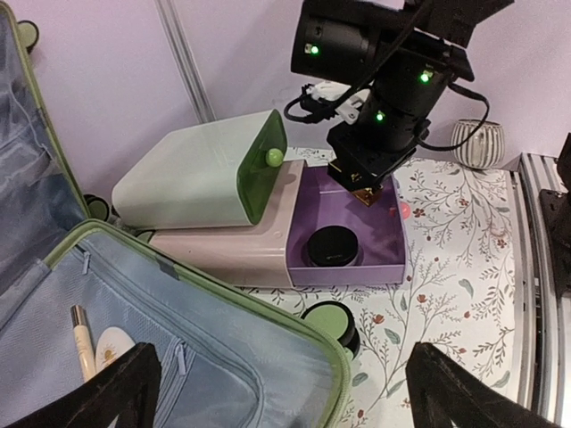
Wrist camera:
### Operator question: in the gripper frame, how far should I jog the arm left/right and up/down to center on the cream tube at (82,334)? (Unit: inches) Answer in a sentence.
To line the gripper up with the cream tube at (82,334) in its own frame, it should move 9.0 inches to the left and 6.3 inches down.

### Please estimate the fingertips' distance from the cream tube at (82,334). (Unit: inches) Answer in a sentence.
The straight-line distance between the gripper tips and the cream tube at (82,334) is 12.0 inches.

